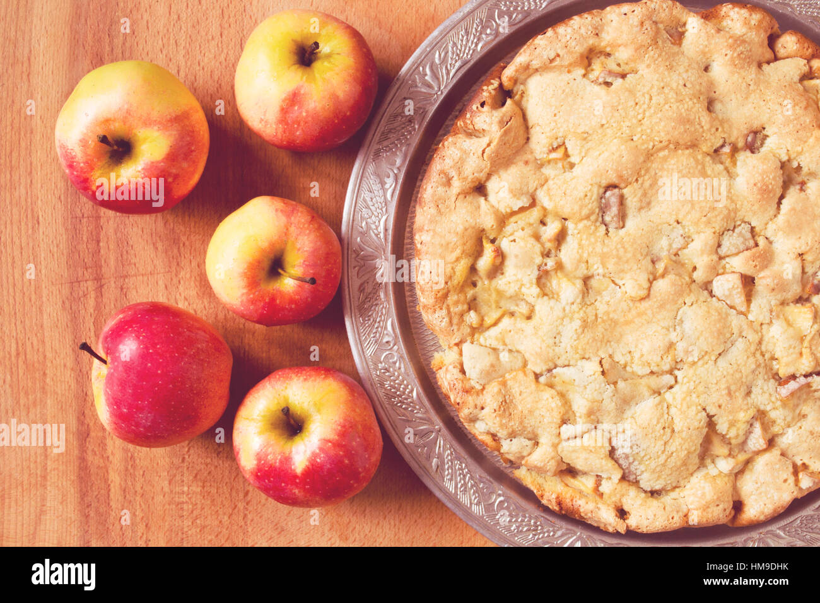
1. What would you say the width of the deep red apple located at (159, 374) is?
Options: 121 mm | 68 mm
68 mm
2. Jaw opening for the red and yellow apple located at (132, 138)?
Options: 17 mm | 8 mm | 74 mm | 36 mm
74 mm
